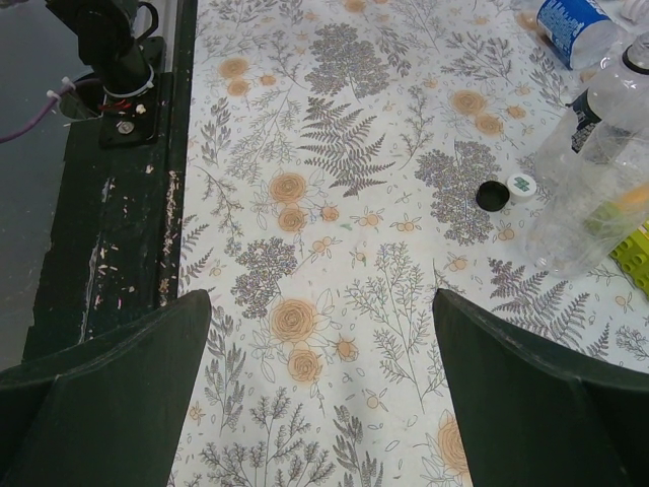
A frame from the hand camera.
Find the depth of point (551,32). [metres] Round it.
about 0.48 metres

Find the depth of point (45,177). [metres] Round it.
about 0.46 metres

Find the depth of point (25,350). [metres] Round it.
about 0.36 metres

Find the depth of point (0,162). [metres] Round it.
about 0.48 metres

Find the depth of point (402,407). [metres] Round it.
about 0.32 metres

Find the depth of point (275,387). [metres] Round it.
about 0.33 metres

